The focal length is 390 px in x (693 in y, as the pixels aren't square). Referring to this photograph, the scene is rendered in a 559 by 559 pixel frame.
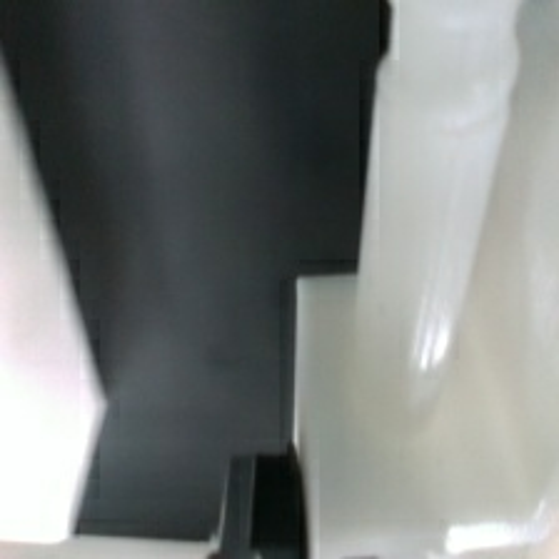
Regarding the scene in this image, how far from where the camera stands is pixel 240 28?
88mm

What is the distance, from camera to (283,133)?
9.7 centimetres

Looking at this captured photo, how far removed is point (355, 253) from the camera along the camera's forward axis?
0.112 meters

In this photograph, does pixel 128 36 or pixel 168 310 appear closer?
pixel 128 36

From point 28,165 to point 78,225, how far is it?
15mm

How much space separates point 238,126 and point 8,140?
0.199 feet

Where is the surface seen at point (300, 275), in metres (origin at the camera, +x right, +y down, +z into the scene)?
(0.005, 0.000, 0.115)

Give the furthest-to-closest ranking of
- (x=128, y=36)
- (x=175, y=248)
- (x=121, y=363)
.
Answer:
(x=121, y=363) → (x=175, y=248) → (x=128, y=36)

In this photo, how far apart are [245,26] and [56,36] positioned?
45 millimetres

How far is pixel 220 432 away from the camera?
14.4 centimetres

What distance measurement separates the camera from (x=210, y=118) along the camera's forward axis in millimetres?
97

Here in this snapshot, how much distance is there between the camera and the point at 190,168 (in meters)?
0.103

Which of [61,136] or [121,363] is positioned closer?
[61,136]

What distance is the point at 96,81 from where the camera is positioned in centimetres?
9.5

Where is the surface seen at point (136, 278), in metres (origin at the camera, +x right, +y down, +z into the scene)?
(-0.044, 0.001, 0.118)

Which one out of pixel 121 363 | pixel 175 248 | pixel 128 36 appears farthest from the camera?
pixel 121 363

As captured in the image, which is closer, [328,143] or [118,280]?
[328,143]

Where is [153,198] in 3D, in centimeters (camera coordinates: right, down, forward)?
(-3.5, -1.2, 10.7)

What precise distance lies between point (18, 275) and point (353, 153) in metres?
0.103

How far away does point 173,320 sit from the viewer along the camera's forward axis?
0.123 meters

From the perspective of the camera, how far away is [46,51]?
0.307 feet

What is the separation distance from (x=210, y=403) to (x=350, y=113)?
7.6 cm

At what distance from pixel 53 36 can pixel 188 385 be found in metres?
0.071
